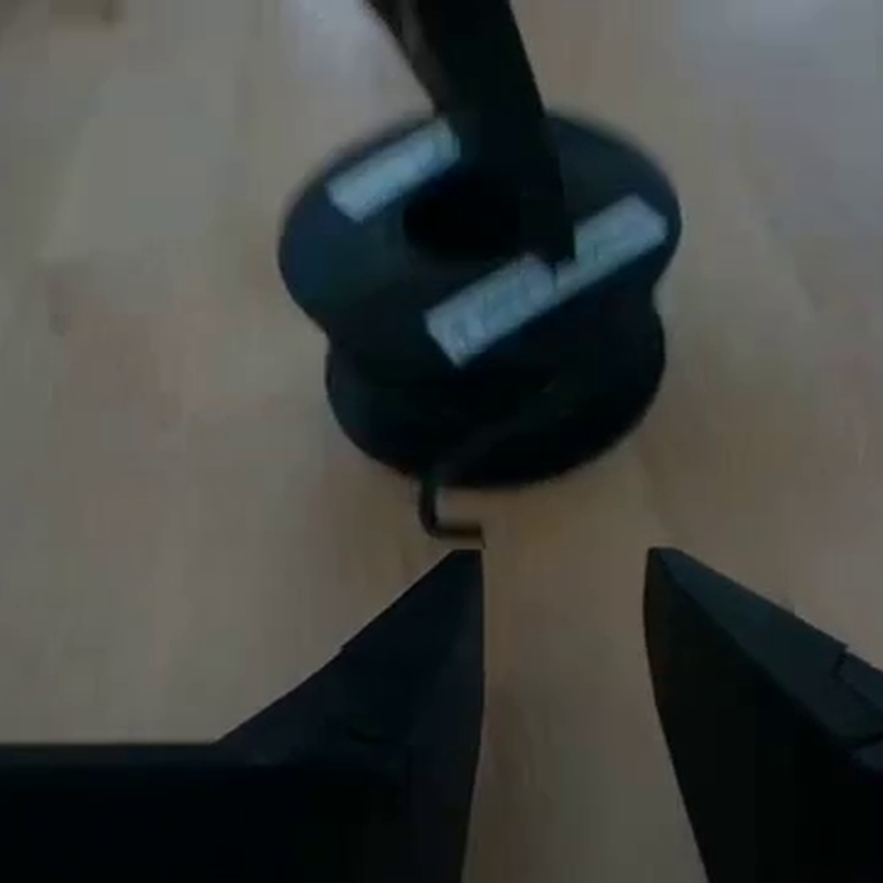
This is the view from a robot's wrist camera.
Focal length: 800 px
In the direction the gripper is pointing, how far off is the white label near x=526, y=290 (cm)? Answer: Still 2.4 cm.
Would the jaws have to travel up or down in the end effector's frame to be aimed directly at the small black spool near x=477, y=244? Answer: You'd move up.
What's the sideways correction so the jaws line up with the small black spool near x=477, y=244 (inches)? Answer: About 0.5 in to the left.
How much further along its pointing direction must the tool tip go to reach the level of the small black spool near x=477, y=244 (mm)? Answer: Approximately 42 mm.
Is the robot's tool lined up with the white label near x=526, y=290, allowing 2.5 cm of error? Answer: No
